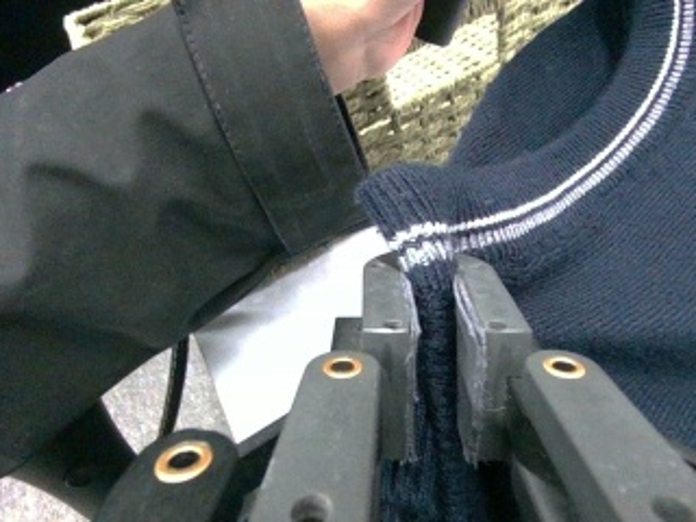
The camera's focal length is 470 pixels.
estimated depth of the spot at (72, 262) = 6.8 in
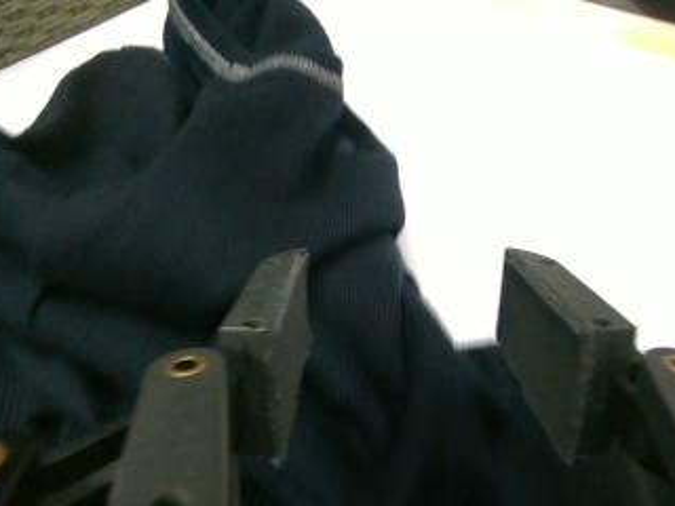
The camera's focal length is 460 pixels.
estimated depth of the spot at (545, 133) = 10.9 in
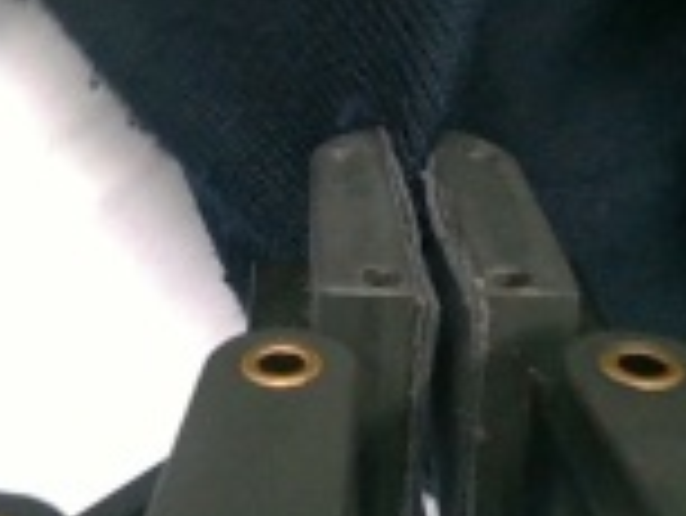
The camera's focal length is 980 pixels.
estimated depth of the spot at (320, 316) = 3.3 in
